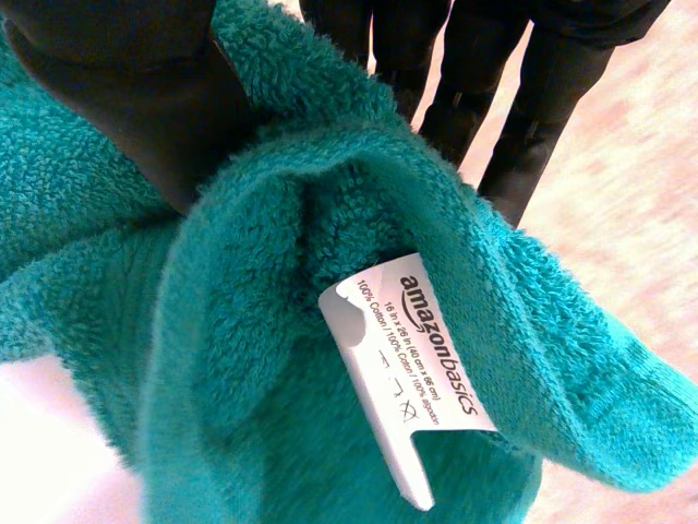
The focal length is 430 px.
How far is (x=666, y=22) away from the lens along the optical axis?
47.5cm

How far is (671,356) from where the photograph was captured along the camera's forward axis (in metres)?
0.49

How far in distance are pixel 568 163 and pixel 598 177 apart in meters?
0.04

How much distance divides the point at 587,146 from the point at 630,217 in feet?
0.33

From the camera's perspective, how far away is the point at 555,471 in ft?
1.85

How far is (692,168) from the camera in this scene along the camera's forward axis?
47.3 centimetres

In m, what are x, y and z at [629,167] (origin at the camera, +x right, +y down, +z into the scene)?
(0.335, -0.107, 0.502)

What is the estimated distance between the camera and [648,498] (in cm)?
51.5

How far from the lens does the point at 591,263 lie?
0.53m

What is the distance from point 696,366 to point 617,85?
33.5 cm

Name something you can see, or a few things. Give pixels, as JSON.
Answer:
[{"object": "towel", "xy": [250, 361]}, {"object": "white printed care label", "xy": [405, 382]}]

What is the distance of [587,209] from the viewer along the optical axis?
1.730ft

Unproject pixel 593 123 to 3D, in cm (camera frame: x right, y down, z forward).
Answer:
(30.2, -16.3, 51.7)

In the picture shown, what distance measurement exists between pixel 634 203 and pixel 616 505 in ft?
1.23

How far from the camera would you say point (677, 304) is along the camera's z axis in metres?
0.49
